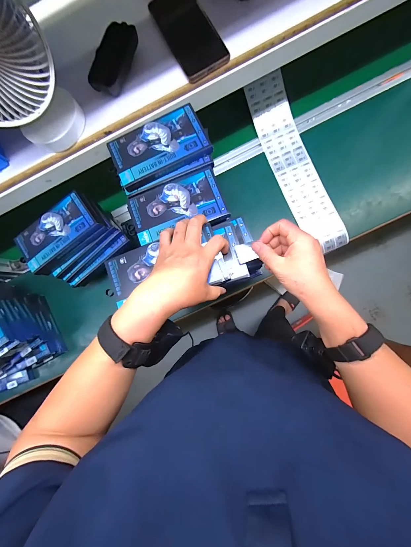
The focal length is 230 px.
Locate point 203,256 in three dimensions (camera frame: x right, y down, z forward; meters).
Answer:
(-0.002, -0.023, 0.300)

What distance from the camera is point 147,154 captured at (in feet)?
1.27

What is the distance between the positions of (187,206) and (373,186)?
0.49 metres

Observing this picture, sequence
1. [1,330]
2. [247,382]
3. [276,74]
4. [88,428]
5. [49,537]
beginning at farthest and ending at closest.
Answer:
1. [276,74]
2. [1,330]
3. [88,428]
4. [247,382]
5. [49,537]

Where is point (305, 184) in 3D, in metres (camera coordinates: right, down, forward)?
(0.246, -0.219, 0.558)

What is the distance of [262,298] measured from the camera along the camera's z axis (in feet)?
3.69

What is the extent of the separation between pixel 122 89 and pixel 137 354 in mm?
418

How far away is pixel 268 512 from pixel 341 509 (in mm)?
47

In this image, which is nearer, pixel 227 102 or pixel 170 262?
pixel 170 262

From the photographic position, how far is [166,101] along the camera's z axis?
0.38m

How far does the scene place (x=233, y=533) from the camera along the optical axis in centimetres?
14.2

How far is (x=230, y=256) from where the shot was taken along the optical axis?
1.207ft

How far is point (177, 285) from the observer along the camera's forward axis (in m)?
0.27

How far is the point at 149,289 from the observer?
0.27 meters

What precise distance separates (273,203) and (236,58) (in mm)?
291

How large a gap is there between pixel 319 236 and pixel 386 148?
0.935ft

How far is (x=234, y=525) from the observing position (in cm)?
14.5

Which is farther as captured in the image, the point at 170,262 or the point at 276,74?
the point at 276,74

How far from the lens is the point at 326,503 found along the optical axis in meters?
0.15

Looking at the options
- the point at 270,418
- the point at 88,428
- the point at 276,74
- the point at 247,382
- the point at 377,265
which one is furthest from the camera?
the point at 377,265

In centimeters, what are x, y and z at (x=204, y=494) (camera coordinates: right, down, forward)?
(-0.1, 15.7, 16.1)

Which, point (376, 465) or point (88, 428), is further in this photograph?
point (88, 428)

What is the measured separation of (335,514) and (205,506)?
84 mm
